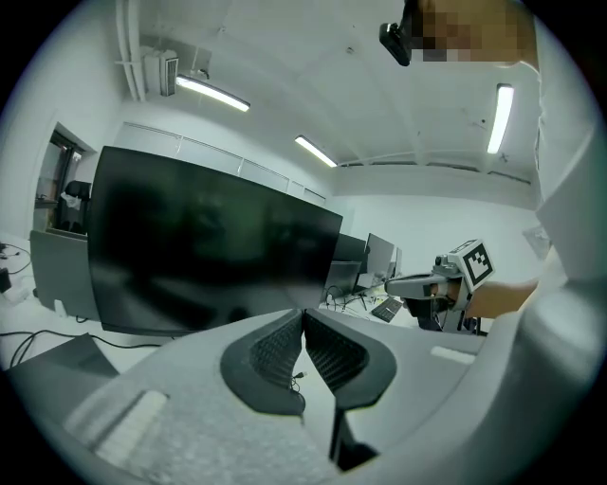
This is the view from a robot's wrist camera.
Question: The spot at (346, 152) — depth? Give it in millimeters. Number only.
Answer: 3538

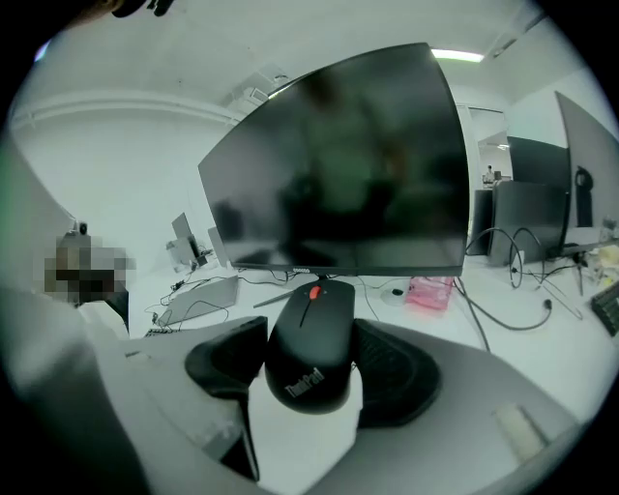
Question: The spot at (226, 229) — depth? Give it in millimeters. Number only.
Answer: 416

